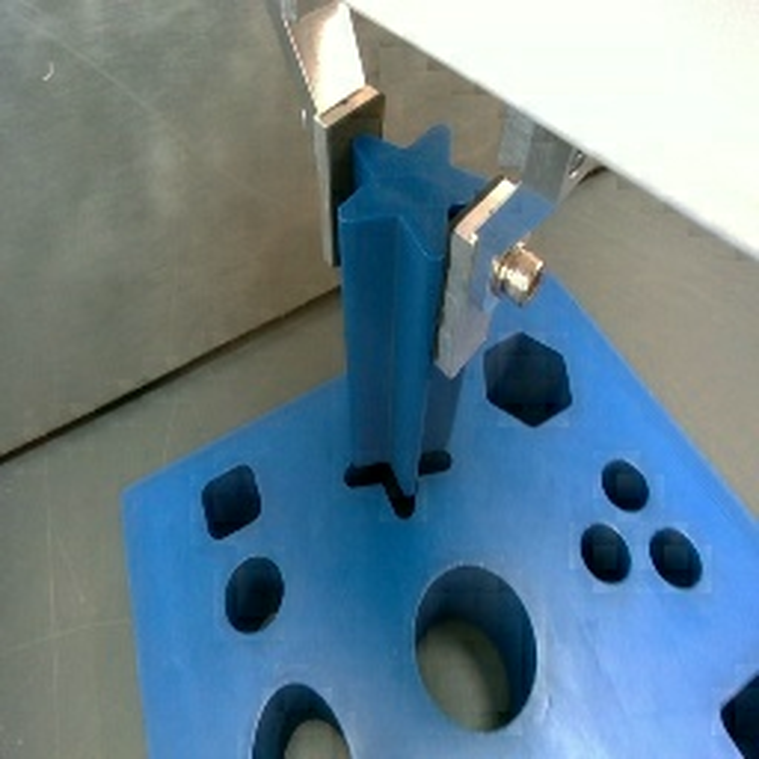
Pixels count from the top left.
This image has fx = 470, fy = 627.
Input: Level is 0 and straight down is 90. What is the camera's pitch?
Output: 51°
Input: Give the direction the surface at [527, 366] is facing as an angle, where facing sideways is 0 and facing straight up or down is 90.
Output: 3°
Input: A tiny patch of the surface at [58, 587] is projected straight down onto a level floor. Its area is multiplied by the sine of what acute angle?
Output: 90°
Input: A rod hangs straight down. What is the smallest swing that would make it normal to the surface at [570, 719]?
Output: 1°
